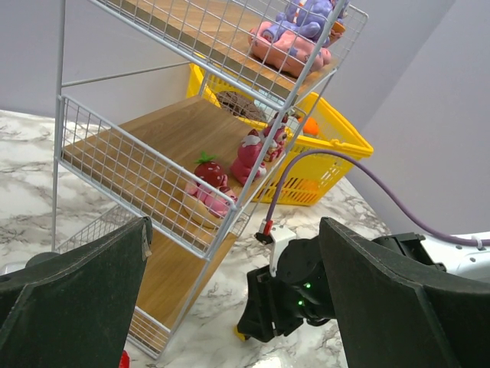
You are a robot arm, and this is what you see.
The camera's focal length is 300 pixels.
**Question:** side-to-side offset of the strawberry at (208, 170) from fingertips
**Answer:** Left: 3 cm

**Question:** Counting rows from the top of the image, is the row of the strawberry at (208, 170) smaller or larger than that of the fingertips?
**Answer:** Smaller

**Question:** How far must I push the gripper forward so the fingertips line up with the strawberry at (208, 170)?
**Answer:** 13 cm

